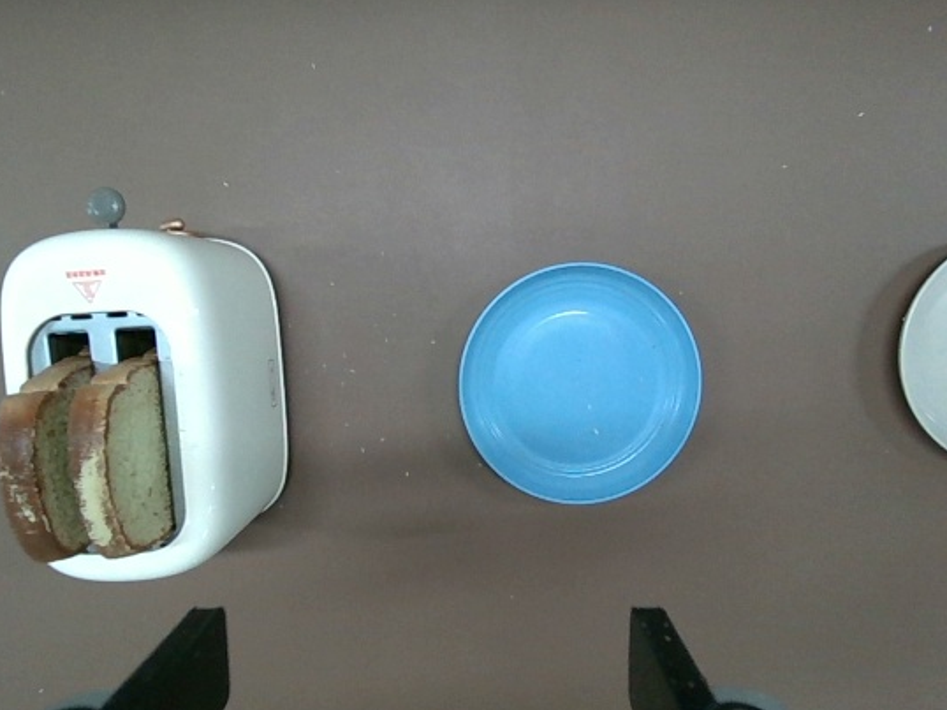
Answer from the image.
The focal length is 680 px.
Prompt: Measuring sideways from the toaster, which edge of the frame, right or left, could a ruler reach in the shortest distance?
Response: left

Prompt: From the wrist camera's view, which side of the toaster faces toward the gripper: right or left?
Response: right

